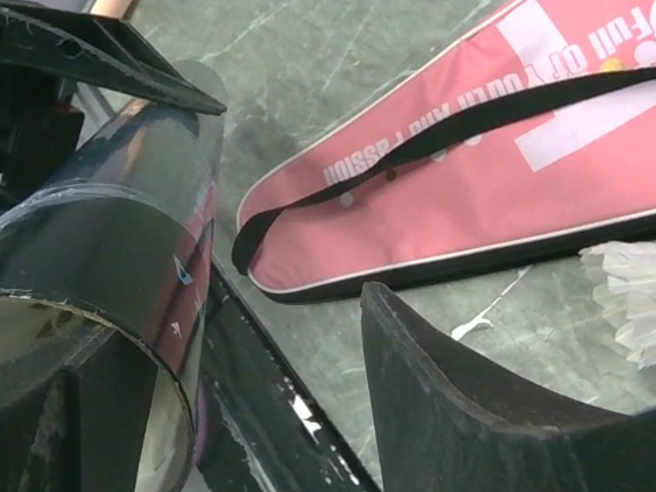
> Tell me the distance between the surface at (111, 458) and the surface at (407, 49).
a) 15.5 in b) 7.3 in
a)
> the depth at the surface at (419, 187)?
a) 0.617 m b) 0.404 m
b)
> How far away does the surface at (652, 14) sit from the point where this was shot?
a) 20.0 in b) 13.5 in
b)
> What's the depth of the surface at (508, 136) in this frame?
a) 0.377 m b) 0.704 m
a)
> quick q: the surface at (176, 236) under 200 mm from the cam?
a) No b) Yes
b)
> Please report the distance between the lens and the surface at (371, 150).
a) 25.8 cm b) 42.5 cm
b)
